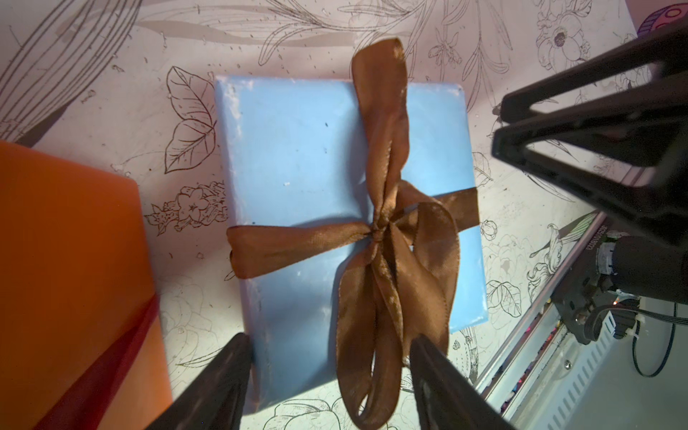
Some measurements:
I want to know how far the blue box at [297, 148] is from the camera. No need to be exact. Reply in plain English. 10 cm from the camera.
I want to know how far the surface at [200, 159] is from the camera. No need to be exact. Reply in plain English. 16 cm from the camera.
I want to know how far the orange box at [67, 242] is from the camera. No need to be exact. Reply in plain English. 9 cm from the camera.
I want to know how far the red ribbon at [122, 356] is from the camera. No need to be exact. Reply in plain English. 10 cm from the camera.
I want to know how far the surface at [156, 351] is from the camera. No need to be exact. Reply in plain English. 14 cm from the camera.
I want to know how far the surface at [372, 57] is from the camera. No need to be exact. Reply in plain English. 11 cm from the camera.
